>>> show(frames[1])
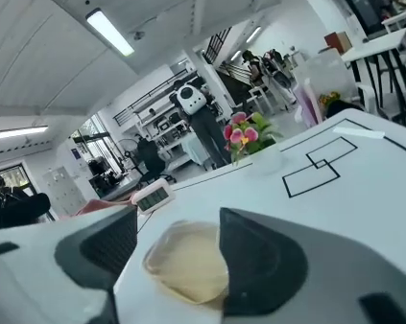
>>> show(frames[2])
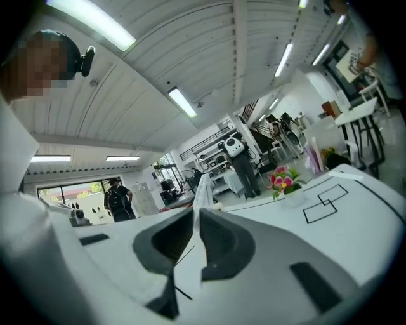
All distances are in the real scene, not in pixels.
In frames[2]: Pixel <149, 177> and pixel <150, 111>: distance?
about 11.1 ft
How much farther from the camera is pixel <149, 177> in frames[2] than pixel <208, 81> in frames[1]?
4.1 ft
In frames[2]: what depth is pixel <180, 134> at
about 12.6 ft
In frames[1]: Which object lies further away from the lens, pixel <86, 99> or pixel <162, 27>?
pixel <86, 99>
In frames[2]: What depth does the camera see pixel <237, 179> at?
about 7.5 ft
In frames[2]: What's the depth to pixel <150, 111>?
about 6.5 ft
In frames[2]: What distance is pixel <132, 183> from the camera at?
about 12.7 ft
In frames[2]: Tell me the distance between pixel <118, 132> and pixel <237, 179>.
about 10.6 ft
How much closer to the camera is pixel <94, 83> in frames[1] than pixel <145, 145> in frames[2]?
2.9 ft
